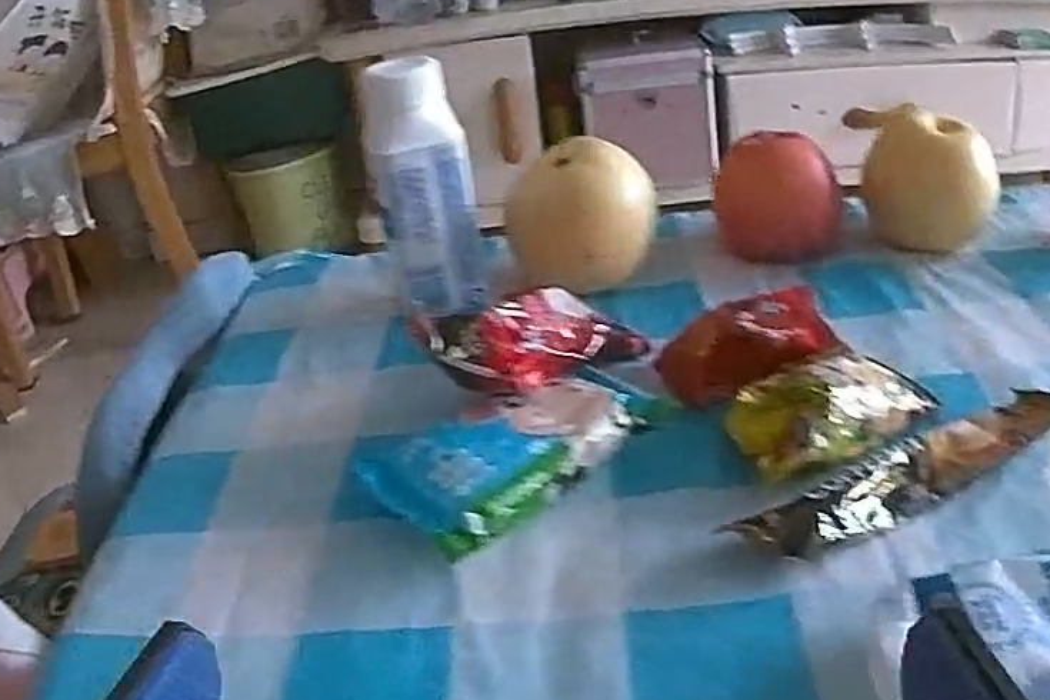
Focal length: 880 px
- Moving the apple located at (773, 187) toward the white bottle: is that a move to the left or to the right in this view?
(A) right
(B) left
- B
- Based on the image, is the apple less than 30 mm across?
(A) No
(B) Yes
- A
